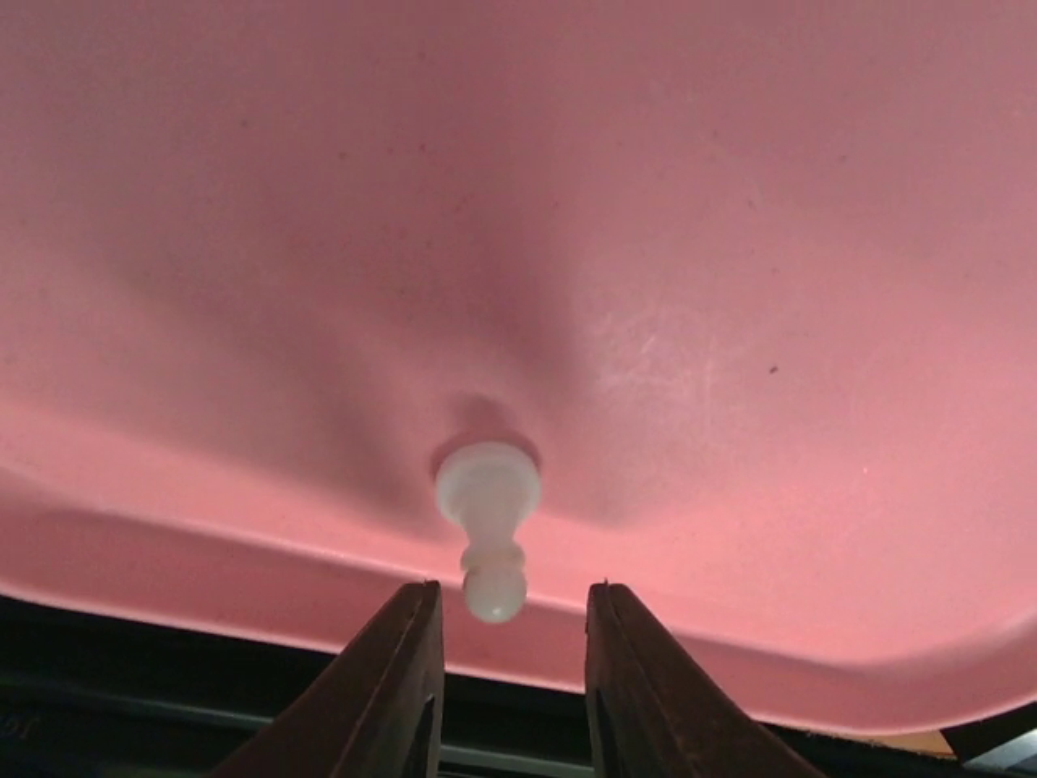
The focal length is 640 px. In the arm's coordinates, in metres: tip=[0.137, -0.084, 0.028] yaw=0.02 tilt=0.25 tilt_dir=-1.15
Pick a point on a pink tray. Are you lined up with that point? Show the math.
Pink tray: at (700, 250)
Going straight down, the gripper lands at: (508, 543)
Gap right in the image ≈ 0.024 m
Gap up in the image ≈ 0.053 m
Image right, in the arm's axes = (cos(yaw), sin(yaw)) = (cos(0.02), sin(0.02)) = (1.000, 0.020)
Image up, in the arm's axes = (-sin(yaw), cos(yaw)) = (-0.020, 1.000)
Move = gap right · image right + gap up · image up = 0.024 · (1.000, 0.020) + 0.053 · (-0.020, 1.000) = (0.023, 0.053) m
New position = tip + move = (0.137, -0.084) + (0.023, 0.053) = (0.160, -0.031) m
Length of the move = √(0.023² + 0.053²) = 0.058 m
Lined up (within 0.02 m)? 0.058 ≥ 0.02, so no
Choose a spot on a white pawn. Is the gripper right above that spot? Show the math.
White pawn: at (488, 482)
Going straight down, the gripper lands at: (508, 543)
Gap right in the image ≈ -0.003 m
Gap up in the image ≈ 0.020 m
Image right, in the arm's axes = (cos(yaw), sin(yaw)) = (cos(0.02), sin(0.02)) = (1.000, 0.020)
Image up, in the arm's axes = (-sin(yaw), cos(yaw)) = (-0.020, 1.000)
Move = gap right · image right + gap up · image up = -0.003 · (1.000, 0.020) + 0.020 · (-0.020, 1.000) = (-0.003, 0.020) m
New position = tip + move = (0.137, -0.084) + (-0.003, 0.020) = (0.134, -0.064) m
Length of the move = √((-0.003)² + 0.020²) = 0.02022 m
Lined up (within 0.02 m)? 0.02022 ≥ 0.02, so no
